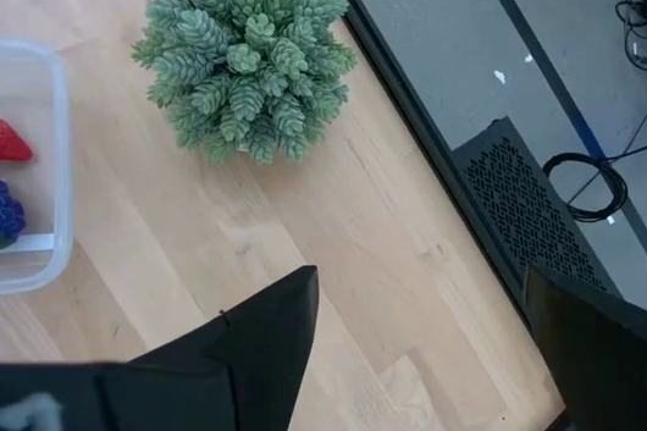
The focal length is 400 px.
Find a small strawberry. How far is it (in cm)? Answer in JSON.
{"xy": [10, 149], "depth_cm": 28.7}
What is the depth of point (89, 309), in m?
0.302
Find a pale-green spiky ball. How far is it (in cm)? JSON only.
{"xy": [241, 50], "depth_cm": 23.2}
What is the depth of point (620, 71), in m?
1.730
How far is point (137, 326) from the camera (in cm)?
31.1
